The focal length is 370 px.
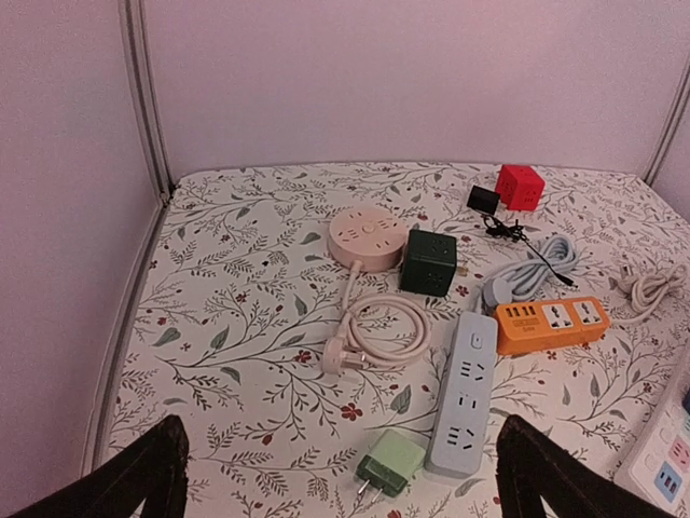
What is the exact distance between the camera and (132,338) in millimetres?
355

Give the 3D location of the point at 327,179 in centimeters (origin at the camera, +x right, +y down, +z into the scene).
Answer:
(-2.4, -12.3, 60.8)

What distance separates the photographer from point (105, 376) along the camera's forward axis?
14.04 inches

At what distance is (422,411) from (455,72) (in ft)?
1.76

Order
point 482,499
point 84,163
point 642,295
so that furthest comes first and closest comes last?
point 642,295, point 84,163, point 482,499

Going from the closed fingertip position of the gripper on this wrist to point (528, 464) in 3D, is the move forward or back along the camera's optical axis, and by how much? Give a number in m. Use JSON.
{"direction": "back", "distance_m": 0.018}

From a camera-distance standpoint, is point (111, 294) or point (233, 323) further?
point (111, 294)

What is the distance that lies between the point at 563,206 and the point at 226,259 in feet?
1.93

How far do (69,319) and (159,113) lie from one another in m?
0.38

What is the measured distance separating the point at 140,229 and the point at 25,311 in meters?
0.30

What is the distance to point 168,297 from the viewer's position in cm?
40.3

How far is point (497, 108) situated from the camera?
618mm

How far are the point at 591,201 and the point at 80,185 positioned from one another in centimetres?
85.7

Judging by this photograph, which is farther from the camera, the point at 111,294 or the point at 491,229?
the point at 491,229

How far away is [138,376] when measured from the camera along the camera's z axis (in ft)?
1.06

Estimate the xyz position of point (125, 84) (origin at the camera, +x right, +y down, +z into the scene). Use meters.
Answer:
(-0.328, -0.256, 0.452)

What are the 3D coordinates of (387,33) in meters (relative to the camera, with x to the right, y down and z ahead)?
(0.072, -0.347, 0.509)

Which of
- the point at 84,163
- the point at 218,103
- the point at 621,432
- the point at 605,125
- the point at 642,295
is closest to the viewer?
the point at 621,432

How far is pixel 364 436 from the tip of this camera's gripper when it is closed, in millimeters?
233

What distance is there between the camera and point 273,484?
26.0 cm

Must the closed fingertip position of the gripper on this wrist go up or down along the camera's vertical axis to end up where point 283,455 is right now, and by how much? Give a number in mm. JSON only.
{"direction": "down", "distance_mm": 121}

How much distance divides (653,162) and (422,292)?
879mm

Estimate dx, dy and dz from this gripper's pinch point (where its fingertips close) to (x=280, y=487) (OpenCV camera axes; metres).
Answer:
(-0.051, 0.140, 0.166)

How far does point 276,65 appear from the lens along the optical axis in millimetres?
521

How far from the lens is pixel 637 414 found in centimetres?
29.5

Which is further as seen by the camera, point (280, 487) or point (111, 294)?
point (111, 294)

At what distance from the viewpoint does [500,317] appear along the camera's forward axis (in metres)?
0.36
